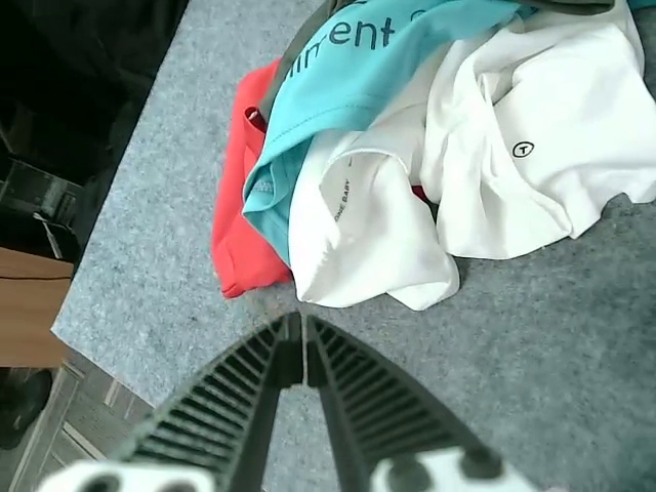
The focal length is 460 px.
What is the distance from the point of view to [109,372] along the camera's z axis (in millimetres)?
396

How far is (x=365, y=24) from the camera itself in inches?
9.24

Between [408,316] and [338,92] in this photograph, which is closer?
[338,92]

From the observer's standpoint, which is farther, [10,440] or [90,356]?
[10,440]

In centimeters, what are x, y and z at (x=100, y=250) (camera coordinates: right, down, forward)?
(-21.1, 0.3, 43.6)

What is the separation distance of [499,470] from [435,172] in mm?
203

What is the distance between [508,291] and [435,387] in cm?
7.1

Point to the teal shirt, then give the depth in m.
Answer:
(359, 71), 0.225 m

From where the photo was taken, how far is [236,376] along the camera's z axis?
0.10 metres

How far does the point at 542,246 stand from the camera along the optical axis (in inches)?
10.23

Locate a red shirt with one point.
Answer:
[237,205]

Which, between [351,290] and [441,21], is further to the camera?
[351,290]

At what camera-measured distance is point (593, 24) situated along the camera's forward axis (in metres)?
0.24

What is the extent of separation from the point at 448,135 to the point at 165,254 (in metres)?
0.26

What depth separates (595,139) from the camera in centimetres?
23.0

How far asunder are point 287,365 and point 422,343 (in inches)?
7.11

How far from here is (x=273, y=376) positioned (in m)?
0.11

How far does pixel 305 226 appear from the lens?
23.9cm

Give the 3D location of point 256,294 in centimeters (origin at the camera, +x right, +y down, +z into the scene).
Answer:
(-5.2, 3.6, 34.8)

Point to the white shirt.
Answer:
(511, 174)
